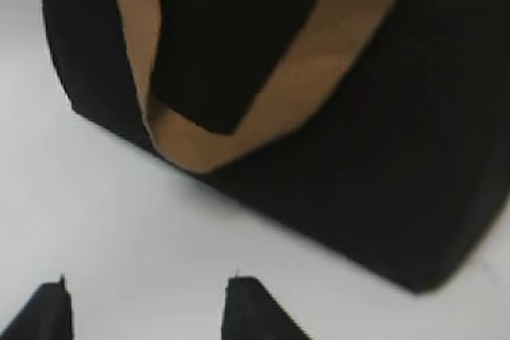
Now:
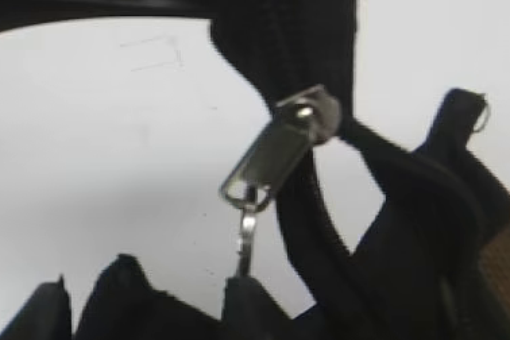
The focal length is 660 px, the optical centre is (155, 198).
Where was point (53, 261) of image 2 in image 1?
[16, 15]
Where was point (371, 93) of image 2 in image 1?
out of view
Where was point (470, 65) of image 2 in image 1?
out of view
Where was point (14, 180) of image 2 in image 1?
out of view
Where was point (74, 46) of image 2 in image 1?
out of view
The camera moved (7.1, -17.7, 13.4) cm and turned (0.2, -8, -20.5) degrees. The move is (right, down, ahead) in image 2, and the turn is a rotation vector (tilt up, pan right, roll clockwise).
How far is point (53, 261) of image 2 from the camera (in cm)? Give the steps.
Same point in image 1: (16, 15)
Lens distortion: small
Corrected for the turn = (16, 15) rotated by (-0.2, 8, 20.5) degrees = (179, -1)
Parallax in y = -1 - 261 = -262 px
Pixels from centre = -1 - 198 = -199 px
Depth = (focal length * move down - pixels from centre * move ahead) / parallax = (660 * (-17.7) - (-199) * 13.4) / (-262) = (-11682 - (-2666.6)) / (-262) = -9015.4 / (-262) = 34.4 cm
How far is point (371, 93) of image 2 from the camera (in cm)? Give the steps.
Same point in image 1: out of view, so can't triangulate
Depth by eye ~ 38.7 cm
